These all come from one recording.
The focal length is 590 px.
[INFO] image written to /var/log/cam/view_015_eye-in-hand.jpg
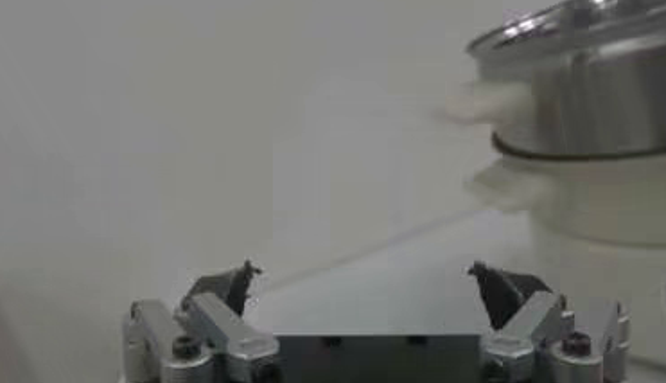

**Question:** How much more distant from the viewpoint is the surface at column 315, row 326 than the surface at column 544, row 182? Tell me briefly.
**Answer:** by 26 centimeters

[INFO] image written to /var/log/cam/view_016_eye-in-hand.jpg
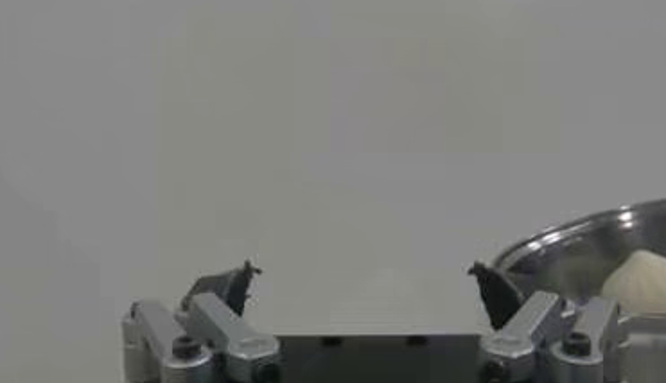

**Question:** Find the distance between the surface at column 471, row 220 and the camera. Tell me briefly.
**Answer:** The surface at column 471, row 220 sits about 68 centimeters away.

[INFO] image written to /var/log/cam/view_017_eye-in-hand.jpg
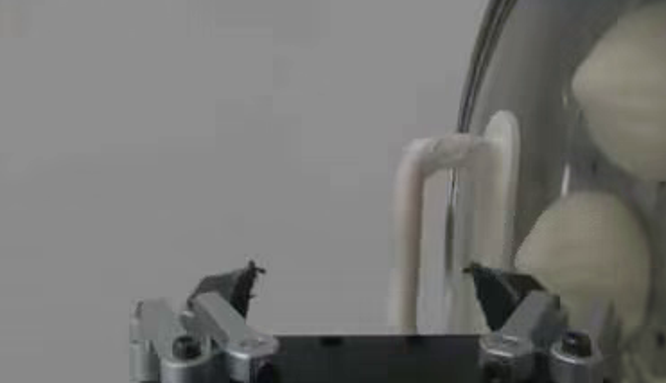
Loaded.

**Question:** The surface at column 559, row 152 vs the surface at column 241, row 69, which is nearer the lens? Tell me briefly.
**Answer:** Pretty sure it's the surface at column 559, row 152.

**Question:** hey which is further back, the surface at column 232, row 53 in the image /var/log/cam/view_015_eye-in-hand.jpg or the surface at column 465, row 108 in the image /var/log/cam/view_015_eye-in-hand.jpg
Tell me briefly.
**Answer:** The surface at column 232, row 53 in the image /var/log/cam/view_015_eye-in-hand.jpg is the more distant one.

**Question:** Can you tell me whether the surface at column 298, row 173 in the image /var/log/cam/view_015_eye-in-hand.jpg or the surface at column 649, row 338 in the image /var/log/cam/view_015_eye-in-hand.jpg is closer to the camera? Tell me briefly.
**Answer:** Should be the surface at column 649, row 338 in the image /var/log/cam/view_015_eye-in-hand.jpg.

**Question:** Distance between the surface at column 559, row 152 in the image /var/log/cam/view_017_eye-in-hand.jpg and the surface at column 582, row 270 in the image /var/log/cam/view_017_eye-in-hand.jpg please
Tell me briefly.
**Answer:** I'd say 7 centimeters.

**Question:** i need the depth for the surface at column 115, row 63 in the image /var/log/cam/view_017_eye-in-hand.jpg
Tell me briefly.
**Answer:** Approximately 49 centimeters.

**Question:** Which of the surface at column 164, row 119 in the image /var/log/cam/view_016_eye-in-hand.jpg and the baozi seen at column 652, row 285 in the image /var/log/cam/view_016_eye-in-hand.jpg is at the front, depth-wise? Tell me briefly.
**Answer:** The baozi seen at column 652, row 285 in the image /var/log/cam/view_016_eye-in-hand.jpg, I think.

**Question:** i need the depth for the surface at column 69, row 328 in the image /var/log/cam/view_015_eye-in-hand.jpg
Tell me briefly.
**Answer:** Approximately 74 centimeters.

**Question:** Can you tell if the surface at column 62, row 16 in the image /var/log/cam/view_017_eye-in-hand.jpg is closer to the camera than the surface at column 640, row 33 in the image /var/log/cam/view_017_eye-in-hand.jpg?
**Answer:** No

